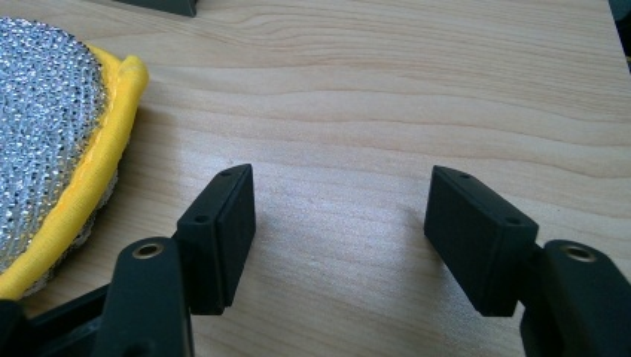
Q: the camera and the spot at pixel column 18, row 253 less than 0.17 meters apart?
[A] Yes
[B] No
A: A
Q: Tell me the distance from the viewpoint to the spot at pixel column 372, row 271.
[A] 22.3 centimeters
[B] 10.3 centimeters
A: B
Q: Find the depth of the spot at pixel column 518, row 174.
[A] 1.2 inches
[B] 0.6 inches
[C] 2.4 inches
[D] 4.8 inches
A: D
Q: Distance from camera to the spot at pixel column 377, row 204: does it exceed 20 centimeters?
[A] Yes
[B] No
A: B
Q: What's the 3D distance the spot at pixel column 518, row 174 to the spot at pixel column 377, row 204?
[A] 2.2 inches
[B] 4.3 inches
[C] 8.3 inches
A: A
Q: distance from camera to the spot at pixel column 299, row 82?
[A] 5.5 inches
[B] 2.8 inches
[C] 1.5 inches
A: A
